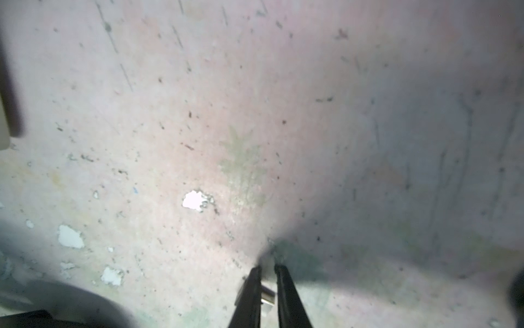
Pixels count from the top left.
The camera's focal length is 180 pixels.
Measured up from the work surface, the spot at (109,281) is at 0.0 cm.
